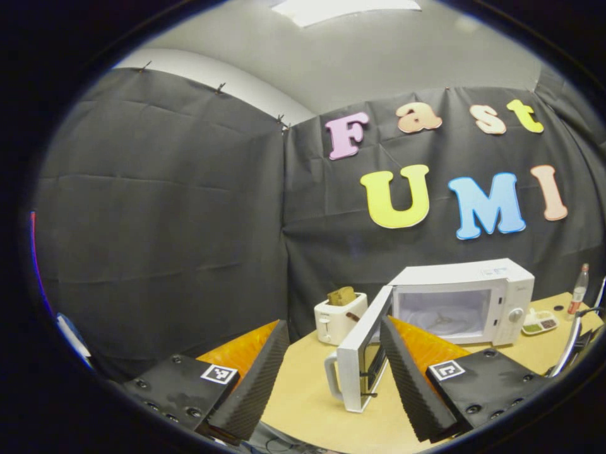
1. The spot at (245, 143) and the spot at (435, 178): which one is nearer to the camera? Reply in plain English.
That would be the spot at (435, 178).
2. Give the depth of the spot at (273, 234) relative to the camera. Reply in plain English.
Around 113.2 cm.
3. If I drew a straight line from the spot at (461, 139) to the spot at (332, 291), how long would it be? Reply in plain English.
It comes to 115.7 cm.
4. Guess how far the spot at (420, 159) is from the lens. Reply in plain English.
Maybe 84.4 cm.
